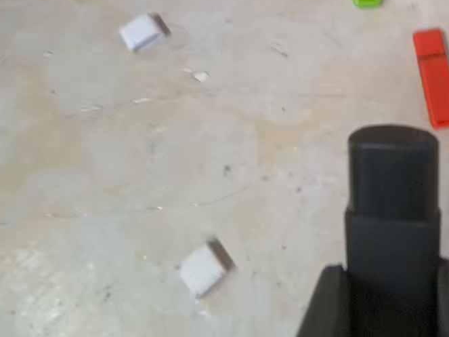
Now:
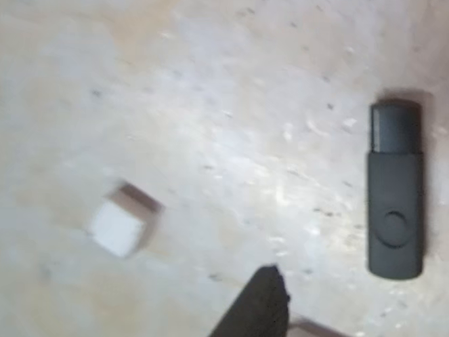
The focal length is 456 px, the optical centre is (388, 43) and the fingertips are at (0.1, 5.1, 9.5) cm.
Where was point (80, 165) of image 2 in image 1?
[189, 215]
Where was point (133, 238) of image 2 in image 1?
[210, 282]
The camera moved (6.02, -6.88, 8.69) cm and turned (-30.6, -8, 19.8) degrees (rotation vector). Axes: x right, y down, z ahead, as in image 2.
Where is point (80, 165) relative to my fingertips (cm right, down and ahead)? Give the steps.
In image 1: (189, 215)
Lens distortion: small
Without the rotation = (189, 215) rotated by (30.6, 8, -19.8) degrees = (294, 6)
Disparity in x = 294 − 80 = 214 px
Pixels from centre = 294 − 388 = -94 px
Depth = (focal length × move right − pixels from centre × move ahead) ÷ disparity = (456 × 6.02 − (-94) × 8.69) ÷ 214 = (2745.12 − (-816.86)) ÷ 214 = 3561.98 ÷ 214 = 16.6 cm
Right of the camera ≈ -11.2 cm
Down from the camera ≈ 4.2 cm
From the fingertips = (right, down, depth) − fingertips = (-11.2, 4.2, 16.6) − (0.1, 5.1, 9.5) = (-11.3, -0.9, 7.1) cm
Between the fingers? no
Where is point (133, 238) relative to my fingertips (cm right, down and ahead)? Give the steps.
In image 1: (210, 282)
Lens distortion: small
Without the rotation = (210, 282) rotated by (30.6, 8, -19.8) degrees = (336, 48)
Disparity in x = 336 − 133 = 203 px
Pixels from centre = 336 − 388 = -52 px
Depth = (focal length × move right − pixels from centre × move ahead) ÷ disparity = (456 × 6.02 − (-52) × 8.69) ÷ 203 = (2745.12 − (-451.88)) ÷ 203 = 3197 ÷ 203 = 15.7 cm
Right of the camera ≈ -8.8 cm
Down from the camera ≈ 6.4 cm
From the fingertips = (right, down, depth) − fingertips = (-8.8, 6.4, 15.7) − (0.1, 5.1, 9.5) = (-8.9, 1.3, 6.2) cm
Between the fingers? no
